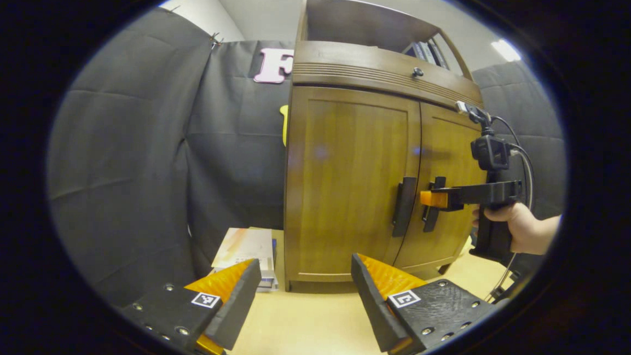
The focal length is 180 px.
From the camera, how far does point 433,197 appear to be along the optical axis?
0.30 m

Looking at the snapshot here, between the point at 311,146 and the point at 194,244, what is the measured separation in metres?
1.08

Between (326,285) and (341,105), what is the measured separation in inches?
22.71

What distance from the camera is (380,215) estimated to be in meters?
0.38

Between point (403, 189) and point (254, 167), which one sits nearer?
point (403, 189)

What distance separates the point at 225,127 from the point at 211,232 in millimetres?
724

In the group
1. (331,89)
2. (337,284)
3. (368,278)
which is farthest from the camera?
(337,284)

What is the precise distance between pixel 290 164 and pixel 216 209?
2.604ft

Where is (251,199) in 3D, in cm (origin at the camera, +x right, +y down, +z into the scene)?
(-35.8, 14.1, 92.9)

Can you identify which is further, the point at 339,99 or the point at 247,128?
the point at 247,128

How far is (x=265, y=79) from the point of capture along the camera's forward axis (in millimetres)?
859

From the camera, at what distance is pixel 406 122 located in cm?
34.0

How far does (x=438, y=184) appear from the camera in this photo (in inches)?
13.56

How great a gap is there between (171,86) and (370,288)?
108.0 centimetres

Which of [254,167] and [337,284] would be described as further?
[254,167]

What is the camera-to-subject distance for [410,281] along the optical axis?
85 mm

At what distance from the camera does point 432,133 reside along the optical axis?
341 millimetres

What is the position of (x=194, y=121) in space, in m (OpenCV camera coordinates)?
(-0.700, -0.371, 0.790)

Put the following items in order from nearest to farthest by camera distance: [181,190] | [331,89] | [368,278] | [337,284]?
1. [368,278]
2. [331,89]
3. [337,284]
4. [181,190]

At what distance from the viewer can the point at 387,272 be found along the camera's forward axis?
10.6 cm

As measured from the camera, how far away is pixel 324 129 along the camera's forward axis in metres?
0.35

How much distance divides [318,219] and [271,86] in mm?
877

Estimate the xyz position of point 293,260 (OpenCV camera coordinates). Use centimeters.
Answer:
(-5.6, 24.9, 41.4)
